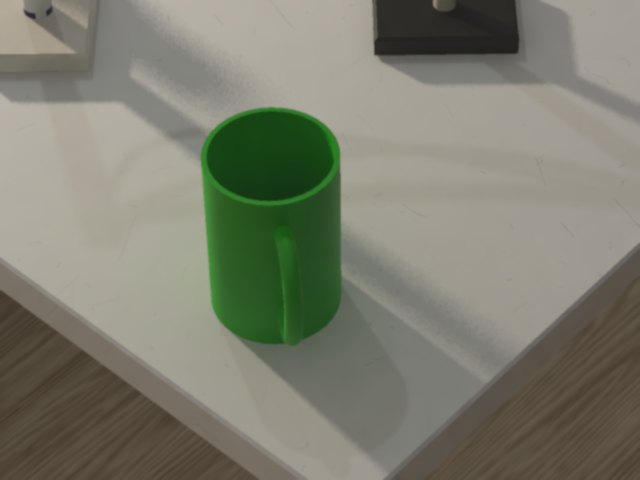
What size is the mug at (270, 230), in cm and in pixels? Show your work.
Physical size ~ 13.0 cm
Edges: (270, 107), (270, 343)
Size in the image = 343 - 107 = 236 px
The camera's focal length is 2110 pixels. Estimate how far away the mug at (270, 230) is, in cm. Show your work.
Distance from the camera = focal length * physical size / size in the image = 2110 * 13.0 / 236 = 116.2 cm
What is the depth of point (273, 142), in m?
1.14
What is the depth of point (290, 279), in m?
1.07
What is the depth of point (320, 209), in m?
1.09
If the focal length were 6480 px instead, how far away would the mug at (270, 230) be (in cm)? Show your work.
Distance from the camera = focal length * physical size / size in the image = 6480 * 13.0 / 236 = 356.9 cm
